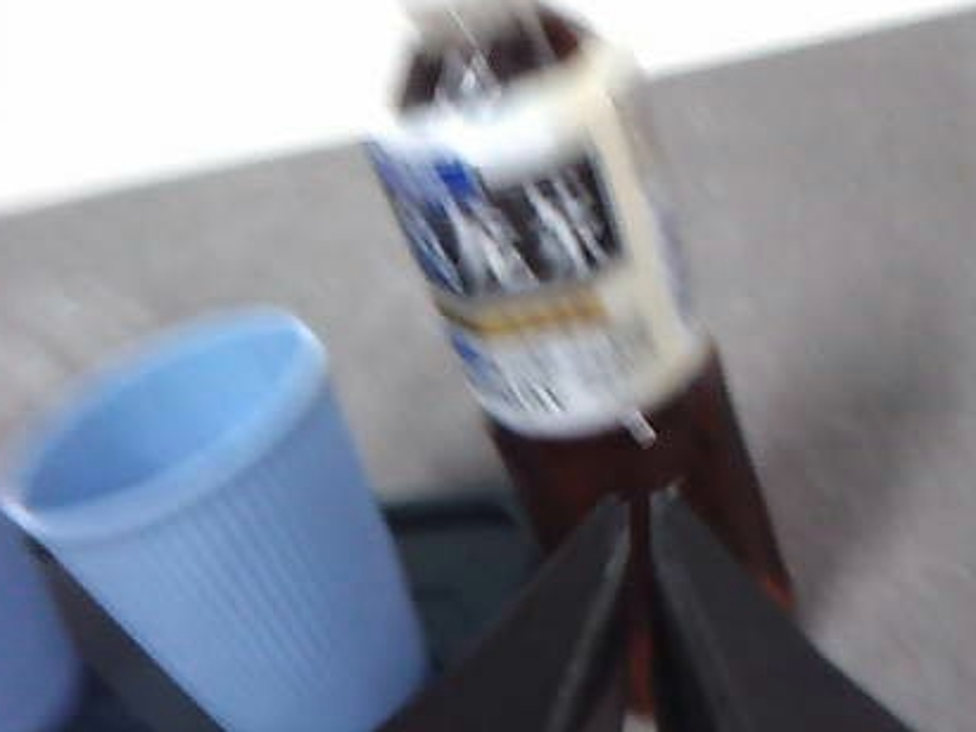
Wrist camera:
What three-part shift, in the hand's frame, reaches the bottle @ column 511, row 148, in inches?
0.9 in left, then 0.9 in up, then 3.6 in forward
